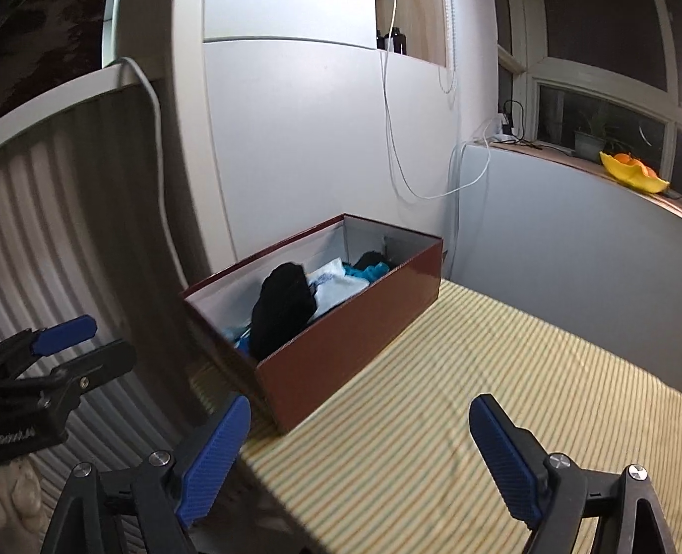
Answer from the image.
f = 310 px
Where along the depth axis is the striped yellow tablecloth near x=556, y=365, counting from the camera (centimetres)? Answer in JSON.
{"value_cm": 30.6}
Please report the distance between the lens and the white cloth near x=340, y=288. [centimetres] Answer in JSON.
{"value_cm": 32.4}
What distance separates the spot at pixel x=509, y=432 from the camera (centimetres)? Answer in JSON.
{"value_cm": 7.4}
Where along the depth axis is the table near x=531, y=414, counting from the camera (centimetres)? Answer in JSON.
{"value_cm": 25.4}
how far is it the striped yellow tablecloth near x=556, y=365 to the white cloth near x=340, y=288
[centimetres] Answer in JSON.
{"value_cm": 28.9}
the spot at pixel x=519, y=369 or the spot at pixel x=350, y=235 nearer to camera
Answer in JSON.
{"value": "spot at pixel x=519, y=369"}
Camera distance of the spot at pixel x=161, y=364 (centimetres)? Answer in JSON.
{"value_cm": 47.5}
